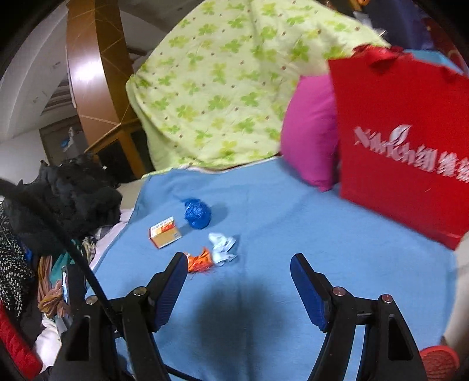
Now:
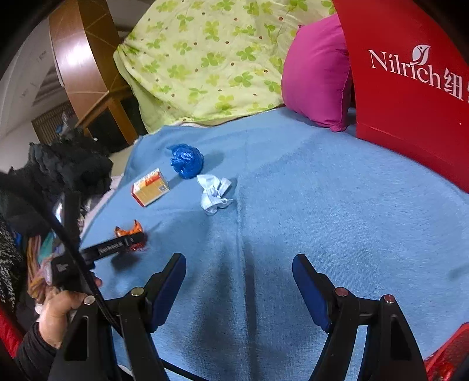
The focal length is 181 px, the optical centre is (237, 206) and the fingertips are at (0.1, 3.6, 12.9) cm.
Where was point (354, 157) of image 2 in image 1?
[336, 219]
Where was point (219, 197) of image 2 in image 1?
[226, 253]
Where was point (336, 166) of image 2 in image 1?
[321, 228]
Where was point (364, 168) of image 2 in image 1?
[341, 230]
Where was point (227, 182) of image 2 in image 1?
[233, 240]
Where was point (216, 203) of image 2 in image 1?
[224, 258]
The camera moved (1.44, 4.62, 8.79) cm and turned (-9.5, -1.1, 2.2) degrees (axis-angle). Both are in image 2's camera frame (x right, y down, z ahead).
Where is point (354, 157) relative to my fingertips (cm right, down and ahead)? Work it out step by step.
Match in image 1: (336, 219)
Lens distortion: too large to triangulate
Depth ≈ 25.7 cm
Right of the camera ≈ 20.3 cm
Down from the camera ≈ -8.7 cm
Offset = (right, down, depth) − fingertips = (20.3, -8.7, 25.7) − (0.1, 3.6, 12.9) = (20.2, -12.3, 12.8) cm
Between the fingers? no
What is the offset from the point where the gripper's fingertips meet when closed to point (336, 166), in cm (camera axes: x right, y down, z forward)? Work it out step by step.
Match in image 1: (321, 228)
Lens distortion: too large to triangulate
Depth ≈ 25.2 cm
Right of the camera ≈ 15.9 cm
Down from the camera ≈ -6.4 cm
Offset = (right, down, depth) − fingertips = (15.9, -6.4, 25.2) − (0.1, 3.6, 12.9) = (15.8, -10.0, 12.3) cm
Between the fingers? no
